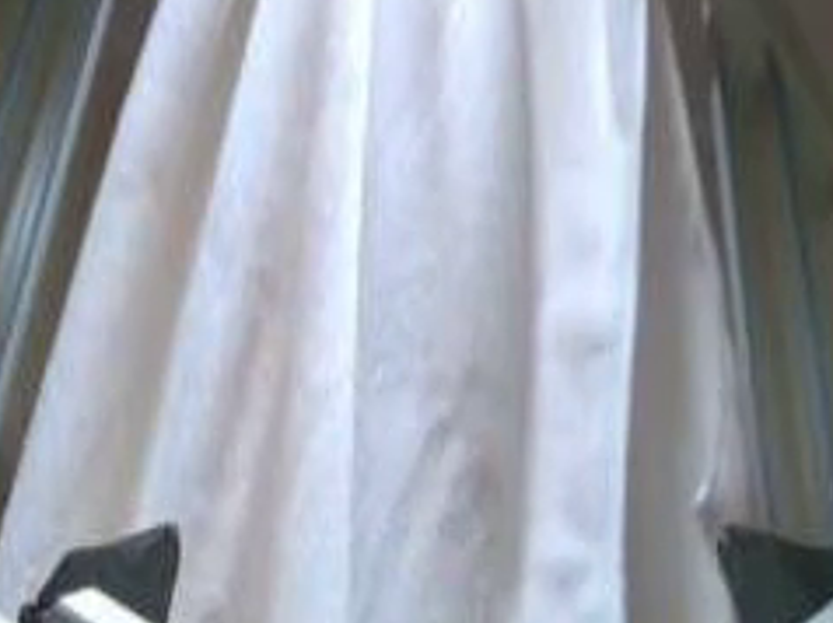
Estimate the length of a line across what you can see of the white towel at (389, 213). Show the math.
Physical size ≈ 37.6 cm
Edge pixels: (115, 143), (721, 299)
Size in pixels = √((721 - 115)² + (299 - 143)²) = 626 px
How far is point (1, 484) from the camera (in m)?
0.708
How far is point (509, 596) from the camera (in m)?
0.544
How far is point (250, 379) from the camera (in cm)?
56.7
